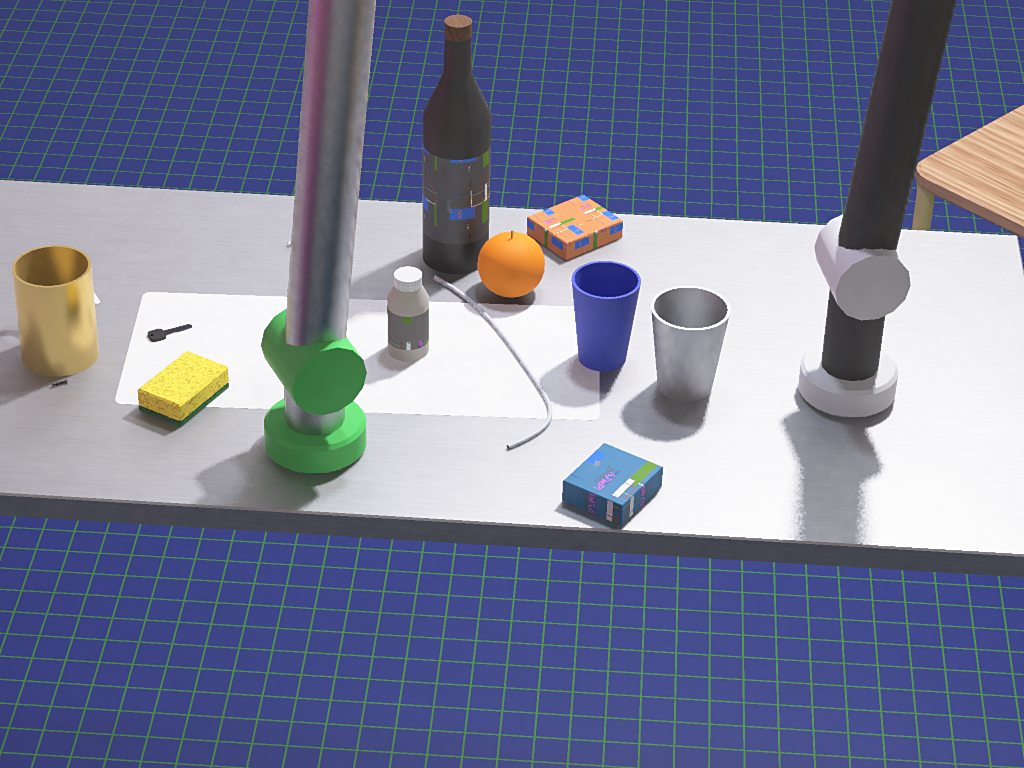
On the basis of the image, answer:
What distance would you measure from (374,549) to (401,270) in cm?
115.9

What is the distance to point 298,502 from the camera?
2.505 meters

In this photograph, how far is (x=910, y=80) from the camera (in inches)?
95.86

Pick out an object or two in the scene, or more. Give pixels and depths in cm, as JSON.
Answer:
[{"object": "mug", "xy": [55, 310], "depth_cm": 262.3}]

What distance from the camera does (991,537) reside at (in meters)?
2.485

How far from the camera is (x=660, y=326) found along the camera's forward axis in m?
2.610

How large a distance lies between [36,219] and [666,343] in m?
0.795

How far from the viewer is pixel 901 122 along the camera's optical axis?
2461mm

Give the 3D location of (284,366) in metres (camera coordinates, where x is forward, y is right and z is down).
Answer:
(2.487, -0.226, -0.017)

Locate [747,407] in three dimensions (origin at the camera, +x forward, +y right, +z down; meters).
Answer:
(2.655, 0.249, 0.025)

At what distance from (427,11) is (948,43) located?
1.076m

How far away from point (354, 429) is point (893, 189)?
1.948 ft

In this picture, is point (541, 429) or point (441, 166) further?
point (441, 166)

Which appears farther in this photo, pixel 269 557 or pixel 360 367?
pixel 269 557

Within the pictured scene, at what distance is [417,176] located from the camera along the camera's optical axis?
4664mm

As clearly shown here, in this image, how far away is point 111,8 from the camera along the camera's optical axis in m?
5.187

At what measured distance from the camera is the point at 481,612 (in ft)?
12.002
